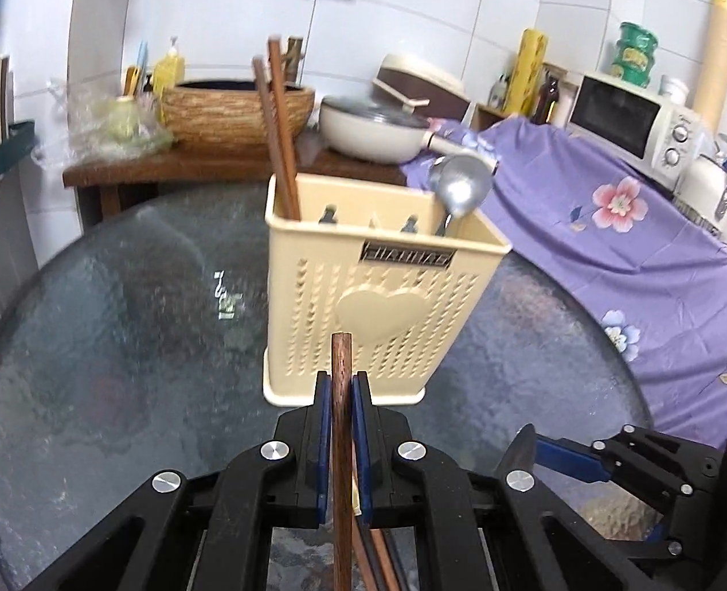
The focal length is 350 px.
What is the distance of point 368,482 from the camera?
73 millimetres

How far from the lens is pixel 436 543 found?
0.053 meters

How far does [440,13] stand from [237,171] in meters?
0.949

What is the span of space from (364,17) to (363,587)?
129.1cm

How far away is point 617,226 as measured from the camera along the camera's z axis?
70.2 centimetres

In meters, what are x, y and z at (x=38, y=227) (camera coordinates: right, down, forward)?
(-0.800, -0.168, 0.585)

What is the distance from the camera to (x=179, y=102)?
587 mm

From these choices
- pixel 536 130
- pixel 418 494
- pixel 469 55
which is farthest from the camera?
pixel 469 55

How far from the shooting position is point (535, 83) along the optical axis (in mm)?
997

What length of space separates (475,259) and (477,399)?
0.164 metres

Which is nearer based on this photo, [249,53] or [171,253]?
[171,253]

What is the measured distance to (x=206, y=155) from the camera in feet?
2.162

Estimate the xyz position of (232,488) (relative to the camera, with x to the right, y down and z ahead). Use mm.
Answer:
(-27, 41, 63)

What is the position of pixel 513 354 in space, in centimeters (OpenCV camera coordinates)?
(16.8, 6.6, 36.6)

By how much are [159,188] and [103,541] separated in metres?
0.860

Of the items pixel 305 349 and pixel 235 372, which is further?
pixel 235 372

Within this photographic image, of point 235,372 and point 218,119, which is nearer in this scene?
point 235,372

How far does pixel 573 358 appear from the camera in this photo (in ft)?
1.262

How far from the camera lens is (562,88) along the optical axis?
35.78 inches

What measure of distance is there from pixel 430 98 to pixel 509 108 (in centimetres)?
40.5

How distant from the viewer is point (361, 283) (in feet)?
0.634

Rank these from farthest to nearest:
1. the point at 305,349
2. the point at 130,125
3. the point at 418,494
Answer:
1. the point at 130,125
2. the point at 305,349
3. the point at 418,494

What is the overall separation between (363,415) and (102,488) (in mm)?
207
